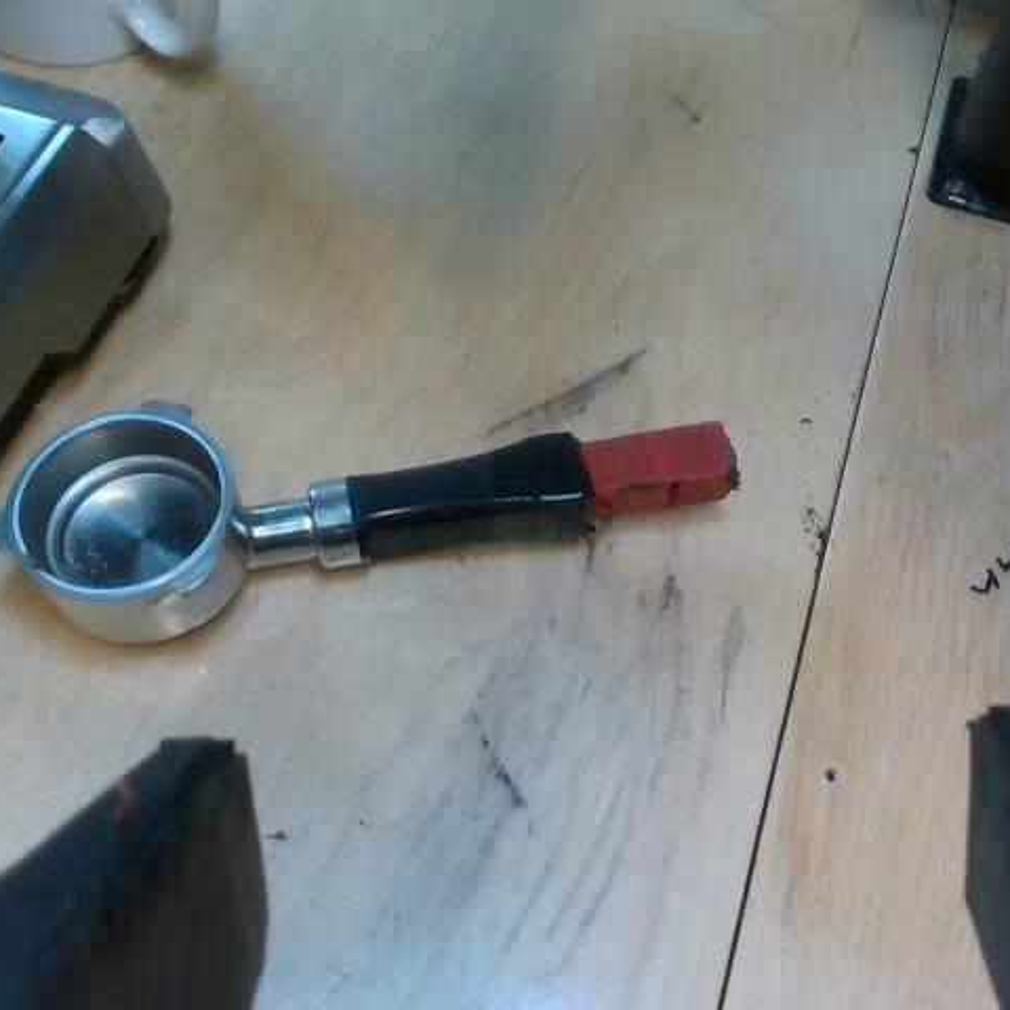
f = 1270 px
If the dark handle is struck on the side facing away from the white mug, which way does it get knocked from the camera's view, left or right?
Left
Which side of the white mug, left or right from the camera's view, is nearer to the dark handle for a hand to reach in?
Right
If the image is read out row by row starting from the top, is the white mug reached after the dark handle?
No
